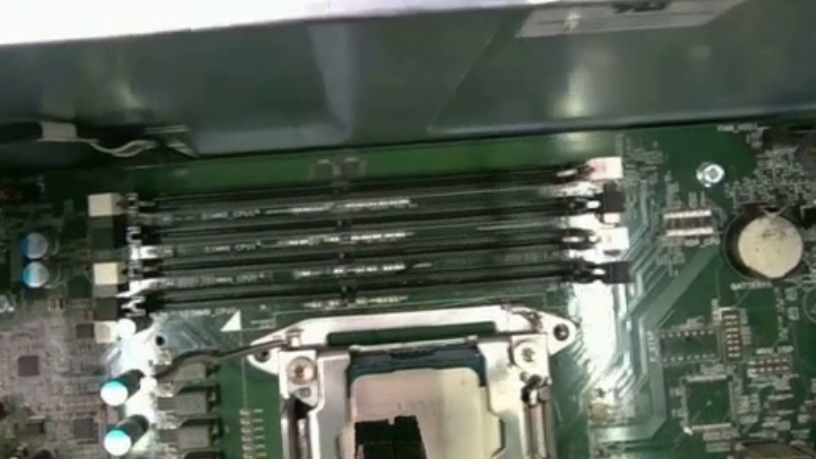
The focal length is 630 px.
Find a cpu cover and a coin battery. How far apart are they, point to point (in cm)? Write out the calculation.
Cpu cover: pixel (300, 404), depth ≈ 19.5 cm
Coin battery: pixel (758, 238), depth ≈ 19.2 cm
Difference in the image plane ≈ 15.1 cm
Depth difference = 19.5 - 19.2 = 0.3 cm
Straight-line distance = sqrt(difference in the image plane^2 + depth difference^2) = sqrt(15.1^2 + 0.3^2) = 15.1 cm
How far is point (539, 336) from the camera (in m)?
0.193
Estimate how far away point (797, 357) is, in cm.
19.7
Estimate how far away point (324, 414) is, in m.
0.190
